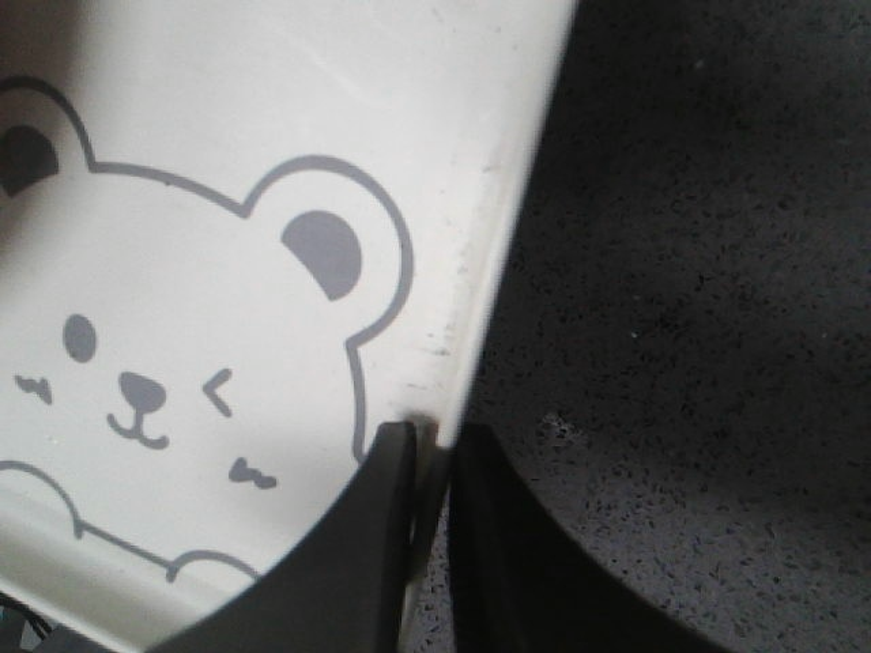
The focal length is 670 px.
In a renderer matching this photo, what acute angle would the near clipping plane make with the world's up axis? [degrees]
69°.

